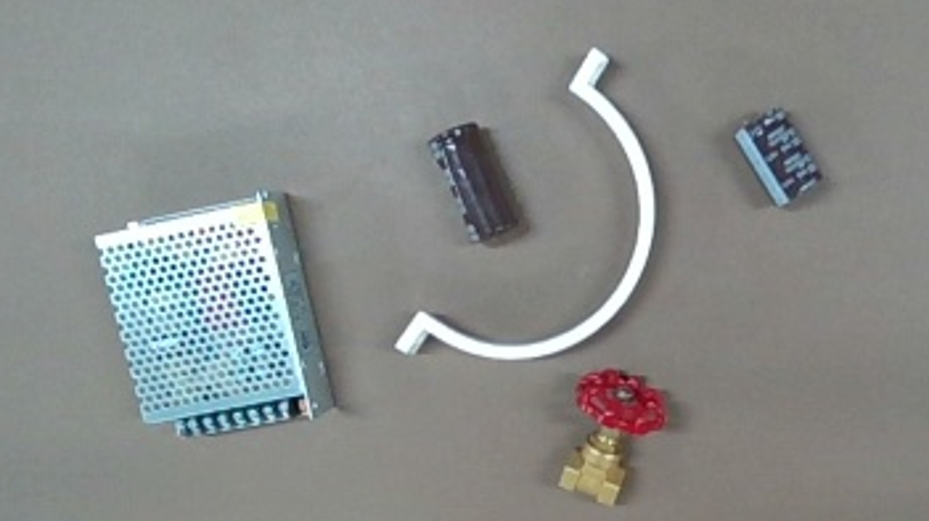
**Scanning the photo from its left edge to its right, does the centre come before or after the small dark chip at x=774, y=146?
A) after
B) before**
B

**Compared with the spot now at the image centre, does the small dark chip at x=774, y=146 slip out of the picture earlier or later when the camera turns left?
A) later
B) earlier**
B

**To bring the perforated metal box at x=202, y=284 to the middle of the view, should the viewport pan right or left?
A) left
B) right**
A

